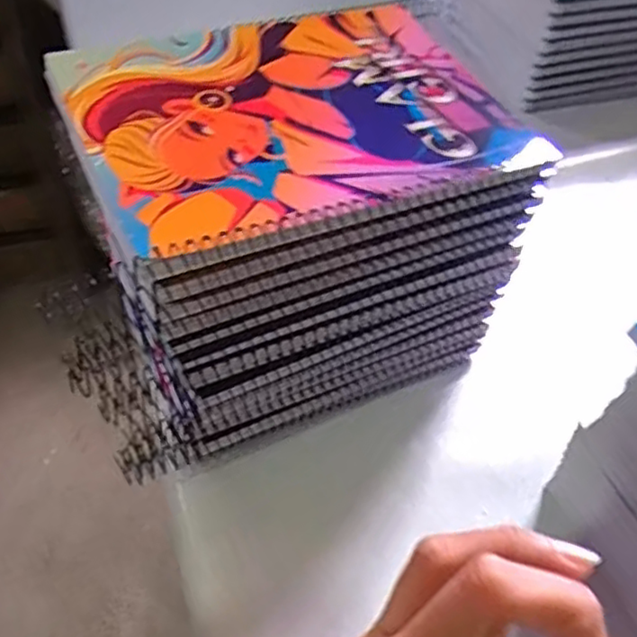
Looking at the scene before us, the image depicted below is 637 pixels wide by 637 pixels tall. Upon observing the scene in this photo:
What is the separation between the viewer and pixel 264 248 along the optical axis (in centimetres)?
25.5

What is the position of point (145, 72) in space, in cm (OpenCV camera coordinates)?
(-8.1, -11.5, 30.7)

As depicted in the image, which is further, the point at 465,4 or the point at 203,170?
the point at 465,4

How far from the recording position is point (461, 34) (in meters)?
0.700

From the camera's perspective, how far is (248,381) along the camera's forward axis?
325 mm

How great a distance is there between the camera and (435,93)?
32.9 centimetres

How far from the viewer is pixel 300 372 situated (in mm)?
341

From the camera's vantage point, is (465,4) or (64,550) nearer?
(465,4)

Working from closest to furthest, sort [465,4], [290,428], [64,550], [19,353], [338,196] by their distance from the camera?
[338,196] < [290,428] < [465,4] < [64,550] < [19,353]

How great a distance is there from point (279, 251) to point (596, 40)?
477 mm

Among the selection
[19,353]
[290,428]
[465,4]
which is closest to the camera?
[290,428]

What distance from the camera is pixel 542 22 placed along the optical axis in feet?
1.824

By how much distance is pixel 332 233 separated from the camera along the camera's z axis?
26.7cm

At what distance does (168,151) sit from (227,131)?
2.8 cm

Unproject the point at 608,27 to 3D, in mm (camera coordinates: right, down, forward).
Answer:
(258, -259, 577)

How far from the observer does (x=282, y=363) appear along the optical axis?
33.0 cm

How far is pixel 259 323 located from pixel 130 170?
84mm

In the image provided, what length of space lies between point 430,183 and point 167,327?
126mm

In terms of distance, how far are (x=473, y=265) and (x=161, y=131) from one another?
169 millimetres

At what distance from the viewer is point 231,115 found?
297 millimetres

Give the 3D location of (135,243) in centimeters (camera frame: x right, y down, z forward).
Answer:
(-6.7, -2.8, 24.1)

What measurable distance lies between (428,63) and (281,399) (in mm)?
196
